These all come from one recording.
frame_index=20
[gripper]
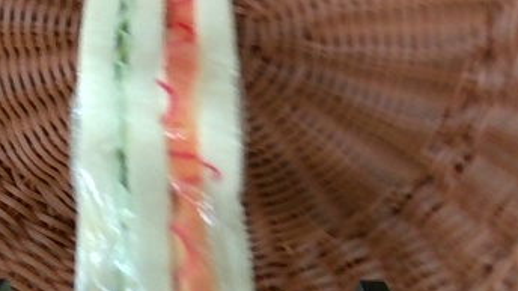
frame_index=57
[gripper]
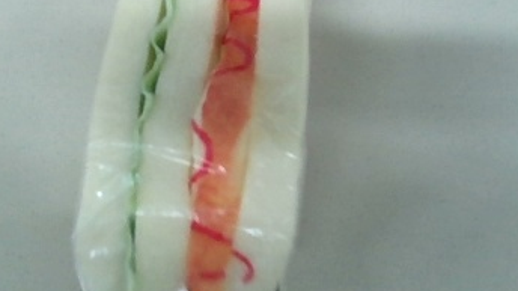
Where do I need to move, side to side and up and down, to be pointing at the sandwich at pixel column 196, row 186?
Right 0.5 centimetres, up 4.2 centimetres.
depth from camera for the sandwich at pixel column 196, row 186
11.9 centimetres.
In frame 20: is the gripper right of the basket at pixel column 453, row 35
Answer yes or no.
No.
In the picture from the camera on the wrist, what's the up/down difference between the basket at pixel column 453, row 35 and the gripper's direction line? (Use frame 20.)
Up 6.7 centimetres.
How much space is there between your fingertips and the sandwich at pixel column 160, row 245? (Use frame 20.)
1.6 centimetres.
